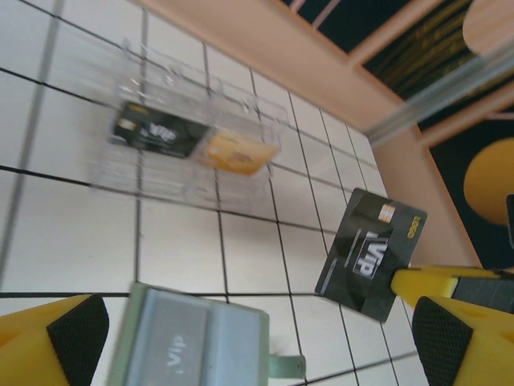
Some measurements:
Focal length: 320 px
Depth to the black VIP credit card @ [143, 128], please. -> 0.297 metres
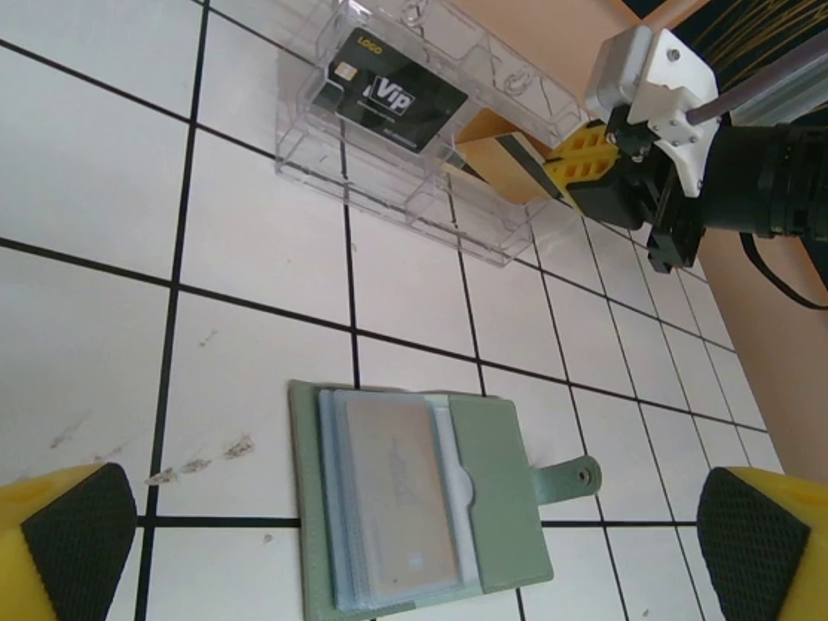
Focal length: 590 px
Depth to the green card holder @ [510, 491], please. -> 0.337 metres
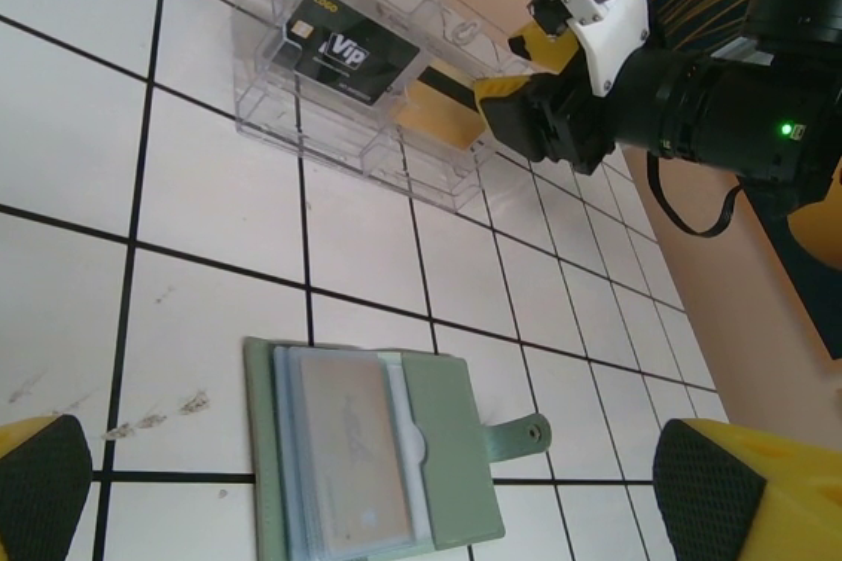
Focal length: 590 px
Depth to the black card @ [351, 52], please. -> 0.370 metres
